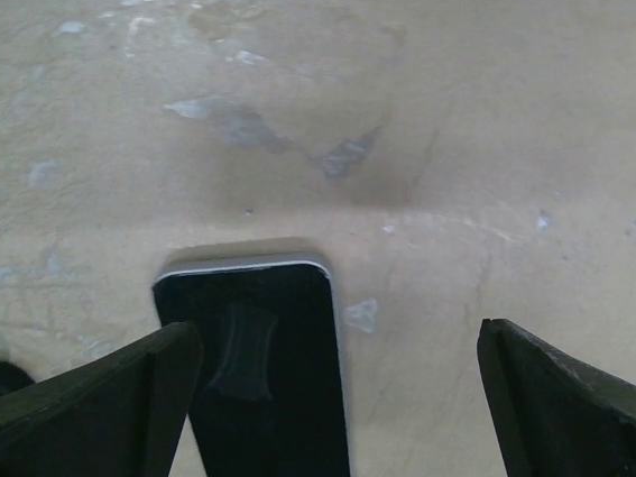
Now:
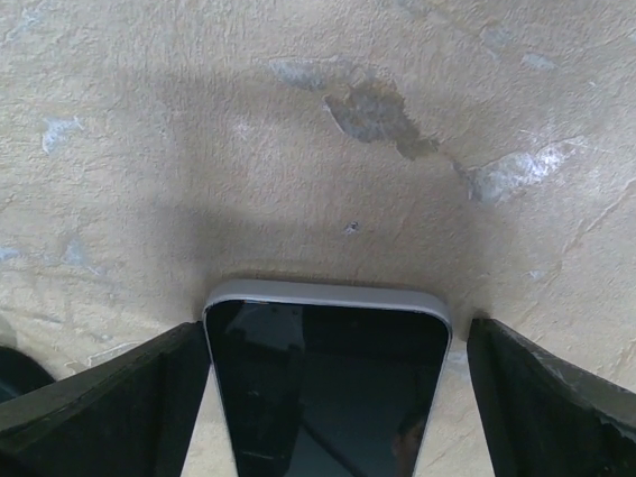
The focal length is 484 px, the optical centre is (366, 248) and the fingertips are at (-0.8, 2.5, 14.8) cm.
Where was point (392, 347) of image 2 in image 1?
[291, 297]
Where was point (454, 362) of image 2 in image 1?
[353, 316]
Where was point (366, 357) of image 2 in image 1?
[275, 310]
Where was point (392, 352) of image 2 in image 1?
[293, 303]
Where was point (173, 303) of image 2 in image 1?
[130, 297]
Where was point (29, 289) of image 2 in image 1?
[20, 301]
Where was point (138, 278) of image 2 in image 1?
[101, 279]
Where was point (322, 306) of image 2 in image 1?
[235, 272]
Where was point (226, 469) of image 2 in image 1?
[193, 466]
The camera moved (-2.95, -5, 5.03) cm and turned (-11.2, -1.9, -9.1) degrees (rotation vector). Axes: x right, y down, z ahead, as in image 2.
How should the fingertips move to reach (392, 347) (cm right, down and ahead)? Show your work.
Match in image 1: (291, 297)
Lens distortion: small
Corrected for the turn = (291, 297) rotated by (11.2, 1.9, 9.1) degrees = (308, 191)
Disparity in y = 191 - 347 = -156 px
Pixels from centre = 191 - 248 = -57 px
Depth = (focal length * move down - pixels from centre * move ahead) / disparity = (484 * (-5) - (-57) * 5.03) / (-156) = (-2420 - (-286.71)) / (-156) = -2133.29 / (-156) = 13.7 cm
Right of the camera = (x - centre x) * depth / focal length = (392 - 366) * 13.7 / 484 = 0.7 cm
Down from the camera = (y - centre y) * depth / focal length = (347 - 248) * 13.7 / 484 = 2.8 cm
Offset = (right, down, depth) - fingertips = (0.7, 2.8, 13.7) - (-0.8, 2.5, 14.8) = (1.5, 0.3, -1.1) cm
Between the fingers? yes
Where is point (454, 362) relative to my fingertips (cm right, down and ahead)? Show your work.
Match in image 1: (353, 316)
Lens distortion: small
Corrected for the turn = (353, 316) rotated by (11.2, 1.9, 9.1) degrees = (366, 220)
Disparity in y = 220 - 362 = -142 px
Pixels from centre = 220 - 248 = -28 px
Depth = (focal length * move down - pixels from centre * move ahead) / disparity = (484 * (-5) - (-28) * 5.03) / (-142) = (-2420 - (-140.84)) / (-142) = -2279.16 / (-142) = 16.1 cm
Right of the camera = (x - centre x) * depth / focal length = (454 - 366) * 16.1 / 484 = 2.9 cm
Down from the camera = (y - centre y) * depth / focal length = (362 - 248) * 16.1 / 484 = 3.8 cm
Offset = (right, down, depth) - fingertips = (2.9, 3.8, 16.1) - (-0.8, 2.5, 14.8) = (3.7, 1.3, 1.3) cm
Between the fingers? maybe
